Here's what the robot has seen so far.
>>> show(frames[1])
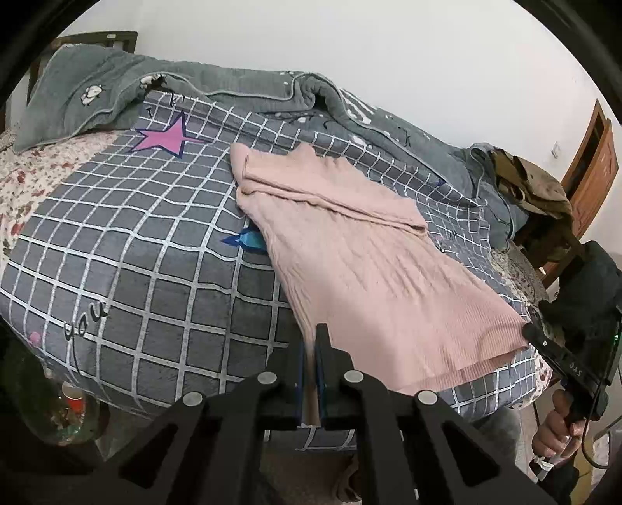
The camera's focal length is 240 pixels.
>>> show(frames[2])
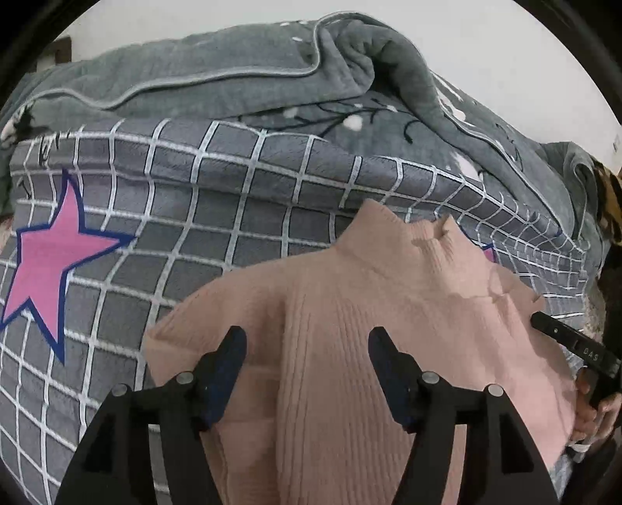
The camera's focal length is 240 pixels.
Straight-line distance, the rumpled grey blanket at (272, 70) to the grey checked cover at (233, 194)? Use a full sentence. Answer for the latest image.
Measured point to point, the rumpled grey blanket at (272, 70) and the grey checked cover at (233, 194) are 13.2 centimeters apart.
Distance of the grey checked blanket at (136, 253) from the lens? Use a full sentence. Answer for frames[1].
The depth at the grey checked blanket at (136, 253) is 19.4 centimeters.
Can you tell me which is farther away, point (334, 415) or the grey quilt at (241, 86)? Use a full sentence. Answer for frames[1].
Measured from the camera, the farther of point (334, 415) and the grey quilt at (241, 86) is the grey quilt at (241, 86).
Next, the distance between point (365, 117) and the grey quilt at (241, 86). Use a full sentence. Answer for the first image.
The distance separating point (365, 117) and the grey quilt at (241, 86) is roughly 36.4 centimeters.
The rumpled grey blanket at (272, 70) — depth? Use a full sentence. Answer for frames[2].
Along the camera's viewing axis, the rumpled grey blanket at (272, 70) is 16.6 centimeters out.
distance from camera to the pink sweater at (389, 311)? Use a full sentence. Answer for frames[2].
Looking through the camera, the pink sweater at (389, 311) is about 15.3 centimeters away.
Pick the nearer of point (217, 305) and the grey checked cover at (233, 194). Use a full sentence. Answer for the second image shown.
Depth-wise, of point (217, 305) and the grey checked cover at (233, 194), the nearer is point (217, 305).
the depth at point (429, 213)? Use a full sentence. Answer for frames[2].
The range from the camera to point (429, 213) is 23.4 centimeters.
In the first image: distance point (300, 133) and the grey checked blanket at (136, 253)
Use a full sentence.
The 3D distance between point (300, 133) and the grey checked blanket at (136, 253) comes to 43.1 centimeters.
